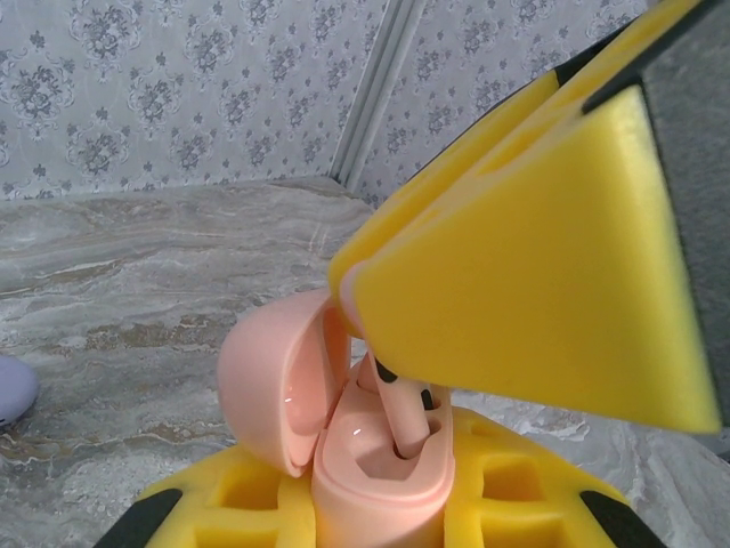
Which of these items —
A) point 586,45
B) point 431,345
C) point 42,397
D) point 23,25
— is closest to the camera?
point 431,345

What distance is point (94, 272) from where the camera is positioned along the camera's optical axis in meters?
0.40

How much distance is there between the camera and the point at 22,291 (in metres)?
0.35

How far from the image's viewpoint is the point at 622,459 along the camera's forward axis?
457mm

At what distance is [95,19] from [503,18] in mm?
513

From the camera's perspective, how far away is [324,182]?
2.516ft

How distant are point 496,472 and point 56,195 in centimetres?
56.8

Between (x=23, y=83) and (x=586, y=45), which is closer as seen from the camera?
(x=23, y=83)

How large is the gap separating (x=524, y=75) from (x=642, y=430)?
48.5 cm

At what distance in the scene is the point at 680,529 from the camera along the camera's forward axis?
406 mm

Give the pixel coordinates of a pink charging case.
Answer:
[376, 461]

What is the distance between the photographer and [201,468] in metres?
0.07

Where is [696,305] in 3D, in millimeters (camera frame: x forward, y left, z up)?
(41, -31, -3)

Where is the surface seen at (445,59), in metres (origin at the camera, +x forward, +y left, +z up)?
(0.693, -0.129, 0.333)

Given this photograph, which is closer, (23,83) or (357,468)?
(357,468)

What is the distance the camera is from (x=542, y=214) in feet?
0.14

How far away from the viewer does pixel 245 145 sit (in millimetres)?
655

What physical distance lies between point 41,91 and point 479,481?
1.732 feet
